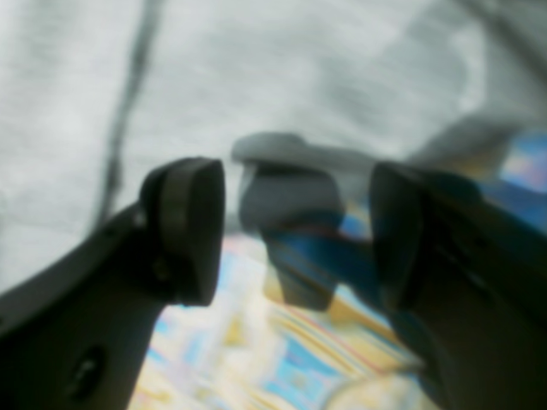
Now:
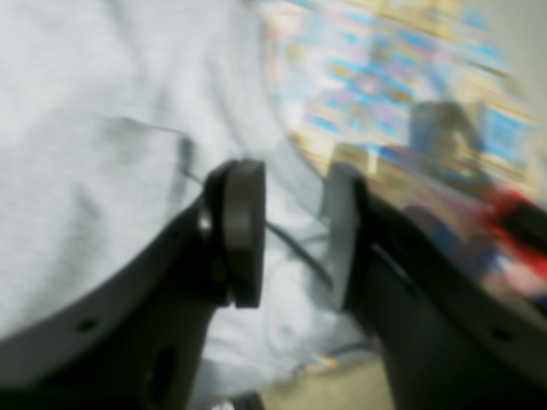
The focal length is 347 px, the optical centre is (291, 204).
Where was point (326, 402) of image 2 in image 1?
out of view
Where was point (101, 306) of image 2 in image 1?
on the gripper
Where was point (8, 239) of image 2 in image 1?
hidden
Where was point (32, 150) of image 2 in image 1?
[121, 166]
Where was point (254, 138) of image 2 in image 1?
[520, 168]
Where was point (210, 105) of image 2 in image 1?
[417, 91]
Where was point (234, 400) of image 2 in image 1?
out of view
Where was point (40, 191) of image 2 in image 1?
hidden
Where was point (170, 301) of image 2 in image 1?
on the gripper
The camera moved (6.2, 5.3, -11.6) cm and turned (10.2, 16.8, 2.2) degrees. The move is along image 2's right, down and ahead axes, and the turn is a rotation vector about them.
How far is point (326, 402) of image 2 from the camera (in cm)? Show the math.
In image 1: out of view, so can't triangulate
Depth ≈ 23.0 cm
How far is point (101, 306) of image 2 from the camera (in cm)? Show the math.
In image 1: it moves with the camera, so can't triangulate
Depth ≈ 6.2 cm
